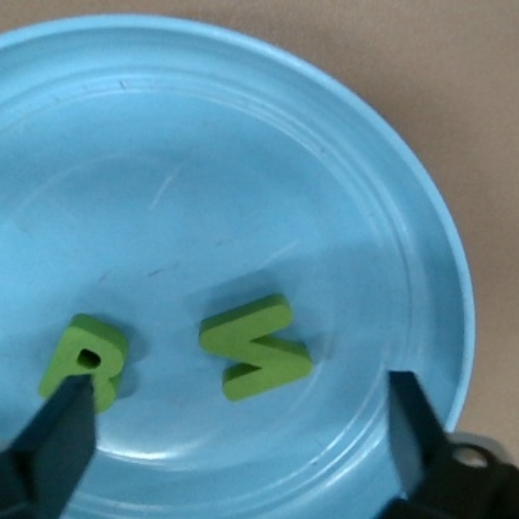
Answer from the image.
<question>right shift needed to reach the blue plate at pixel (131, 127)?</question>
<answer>No.</answer>
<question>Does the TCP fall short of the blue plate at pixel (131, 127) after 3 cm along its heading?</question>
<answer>No.</answer>
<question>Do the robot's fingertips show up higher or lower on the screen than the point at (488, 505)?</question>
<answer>Higher.</answer>
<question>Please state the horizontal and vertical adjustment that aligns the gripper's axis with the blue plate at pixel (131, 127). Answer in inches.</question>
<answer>Left by 1.3 in and up by 3.0 in.</answer>
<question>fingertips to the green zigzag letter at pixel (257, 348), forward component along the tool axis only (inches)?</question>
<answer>Roughly 0.7 in.</answer>
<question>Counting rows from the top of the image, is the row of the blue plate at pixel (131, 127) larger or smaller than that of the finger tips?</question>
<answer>Smaller.</answer>
